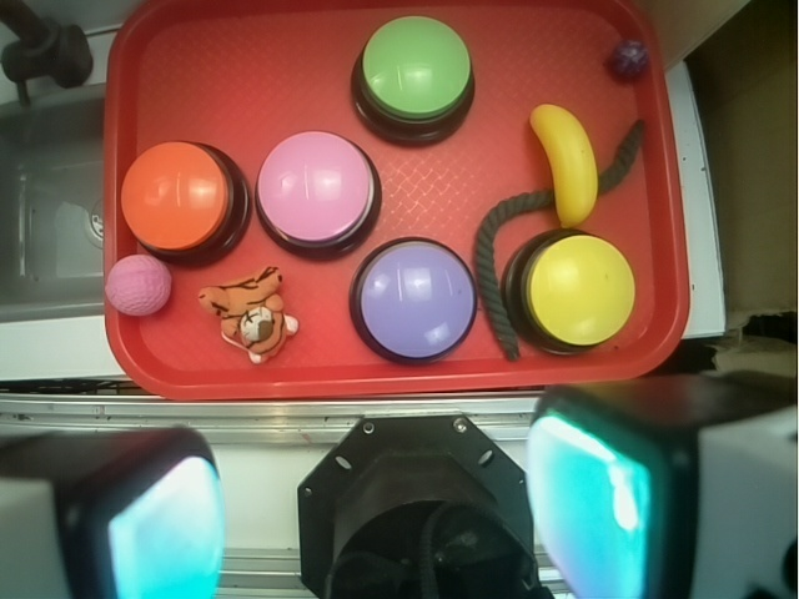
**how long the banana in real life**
8.0 cm

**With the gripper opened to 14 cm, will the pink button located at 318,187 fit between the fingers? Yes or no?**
Yes

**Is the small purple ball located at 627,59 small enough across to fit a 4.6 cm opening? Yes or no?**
Yes

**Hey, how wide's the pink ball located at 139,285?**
4.1 cm

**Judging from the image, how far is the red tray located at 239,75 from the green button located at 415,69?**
13.0 cm

